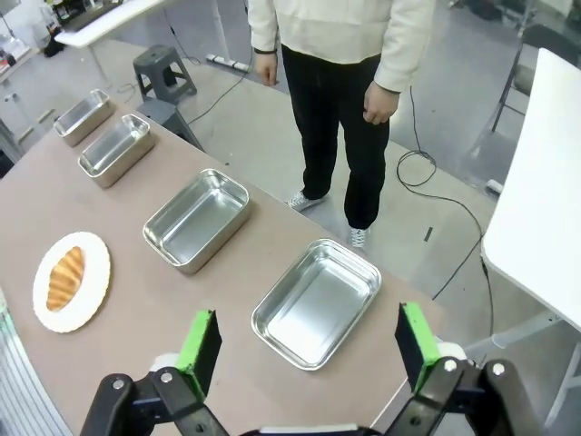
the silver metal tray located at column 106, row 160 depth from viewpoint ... 733 mm
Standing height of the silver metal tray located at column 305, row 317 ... 43 mm
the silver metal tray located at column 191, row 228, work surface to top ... 53 mm
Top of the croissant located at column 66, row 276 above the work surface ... 45 mm
